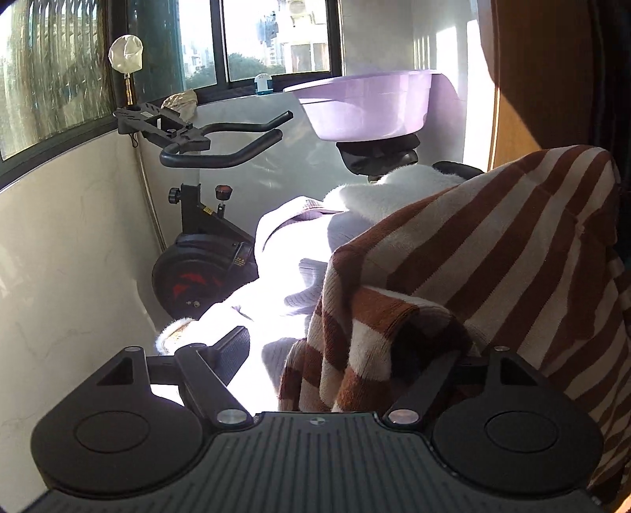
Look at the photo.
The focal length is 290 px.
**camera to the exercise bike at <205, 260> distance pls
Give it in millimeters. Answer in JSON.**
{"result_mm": 916}

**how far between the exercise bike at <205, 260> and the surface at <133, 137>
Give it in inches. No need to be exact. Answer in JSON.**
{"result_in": 27}

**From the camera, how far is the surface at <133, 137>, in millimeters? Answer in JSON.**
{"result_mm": 999}

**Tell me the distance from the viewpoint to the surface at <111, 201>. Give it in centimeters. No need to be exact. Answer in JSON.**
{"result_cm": 90}

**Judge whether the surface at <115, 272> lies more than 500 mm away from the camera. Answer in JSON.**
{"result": true}

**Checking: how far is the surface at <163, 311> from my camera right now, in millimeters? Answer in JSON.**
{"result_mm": 1232}

